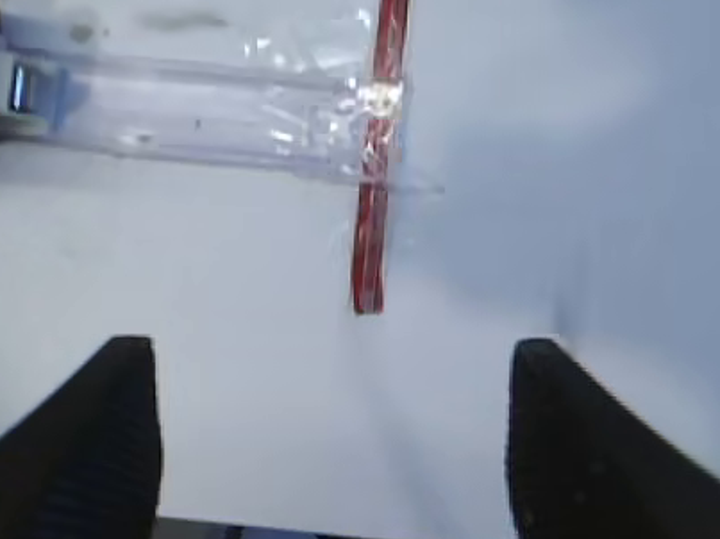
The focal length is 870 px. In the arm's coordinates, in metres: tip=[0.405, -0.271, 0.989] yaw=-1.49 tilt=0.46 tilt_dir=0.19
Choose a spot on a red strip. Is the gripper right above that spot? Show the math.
Red strip: pixel (368, 263)
Spot straight below the gripper: (356, 299)
Gap right in the image ≈ 0.004 m
Gap up in the image ≈ 0.013 m
Image right, in the arm's axes = (cos(yaw), sin(yaw)) = (cos(-1.49), sin(-1.49)) = (0.081, -0.997)
Image up, in the arm's axes = (-sin(yaw), cos(yaw)) = (0.997, 0.081)
Move = gap right * image right + gap up * image up = 0.004 * (0.081, -0.997) + 0.013 * (0.997, 0.081) = (0.013, -0.003) m
Target = tip + move = (0.405, -0.271) + (0.013, -0.003) = (0.418, -0.274) m
Distance to move = sqrt(0.013^2 + (-0.003)^2) = 0.013 m
Lined up (within 0.02 m)? 0.013 < 0.02, so yes
